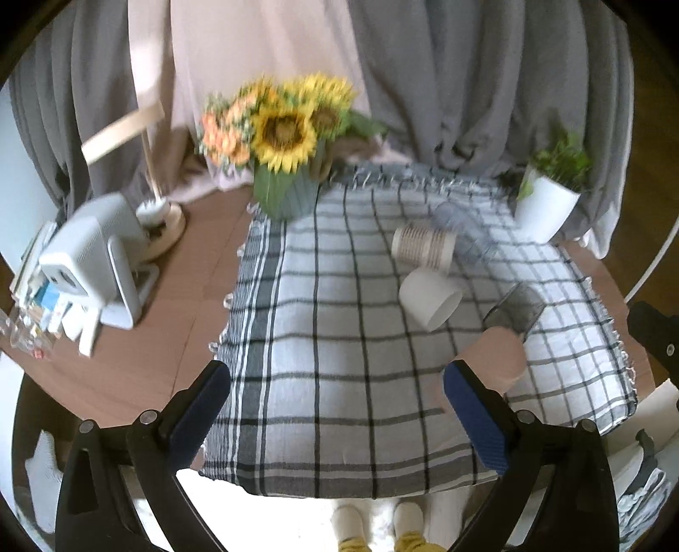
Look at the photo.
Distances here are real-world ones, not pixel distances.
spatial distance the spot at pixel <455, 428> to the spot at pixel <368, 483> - 118 millimeters
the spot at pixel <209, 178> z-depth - 585 millimeters
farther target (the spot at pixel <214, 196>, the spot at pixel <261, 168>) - the spot at pixel <214, 196>
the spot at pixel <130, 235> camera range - 308 millimeters
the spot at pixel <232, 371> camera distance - 299 millimeters
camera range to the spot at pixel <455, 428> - 247 millimeters
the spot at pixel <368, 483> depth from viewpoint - 215 millimeters
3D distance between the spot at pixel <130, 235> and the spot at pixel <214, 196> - 313 millimeters
